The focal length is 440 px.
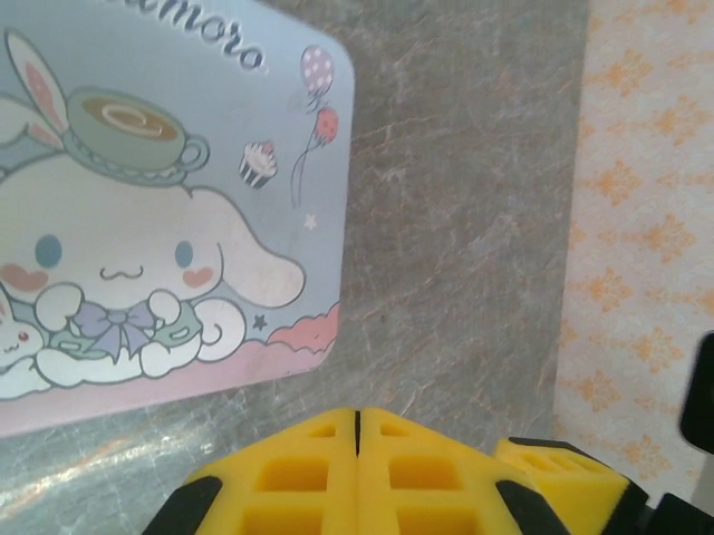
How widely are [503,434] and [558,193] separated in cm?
28.7

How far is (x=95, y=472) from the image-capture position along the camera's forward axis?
0.625ft

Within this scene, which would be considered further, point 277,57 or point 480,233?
point 480,233

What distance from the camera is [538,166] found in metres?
0.475

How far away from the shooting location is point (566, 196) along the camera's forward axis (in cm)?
54.1

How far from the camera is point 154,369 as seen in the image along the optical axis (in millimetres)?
130

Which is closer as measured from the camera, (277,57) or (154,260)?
(154,260)

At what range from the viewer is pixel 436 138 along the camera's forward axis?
34.1 cm

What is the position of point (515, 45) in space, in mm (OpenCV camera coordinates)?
(157, -214, 416)

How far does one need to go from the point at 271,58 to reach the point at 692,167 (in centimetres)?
57.4

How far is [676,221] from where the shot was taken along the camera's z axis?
0.530 meters

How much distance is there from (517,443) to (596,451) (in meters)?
0.560

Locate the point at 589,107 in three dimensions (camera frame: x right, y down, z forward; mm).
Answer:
(325, -220, 594)

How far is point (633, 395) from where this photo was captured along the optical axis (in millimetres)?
564

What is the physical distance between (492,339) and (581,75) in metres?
0.358

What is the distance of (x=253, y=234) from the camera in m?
0.149

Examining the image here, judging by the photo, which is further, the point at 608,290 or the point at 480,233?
the point at 608,290

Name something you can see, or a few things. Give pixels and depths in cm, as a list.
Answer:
- cartoon tin [223, 145]: 13.7 cm
